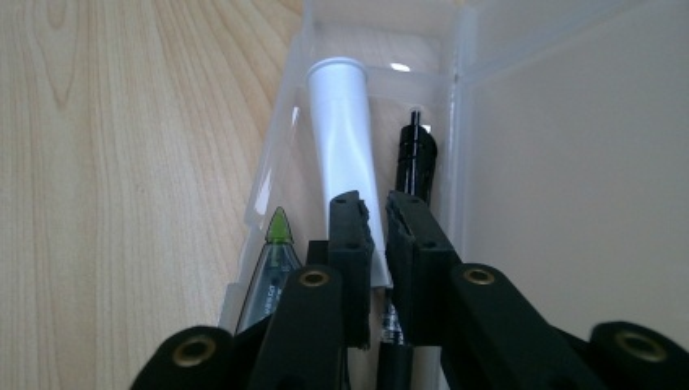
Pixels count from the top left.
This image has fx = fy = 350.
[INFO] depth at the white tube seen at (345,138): 0.12 meters.
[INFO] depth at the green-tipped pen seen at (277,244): 0.12 meters.
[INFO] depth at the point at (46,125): 0.16 meters.
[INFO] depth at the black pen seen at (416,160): 0.14 meters.
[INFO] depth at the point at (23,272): 0.14 meters.
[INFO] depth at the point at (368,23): 0.18 meters.
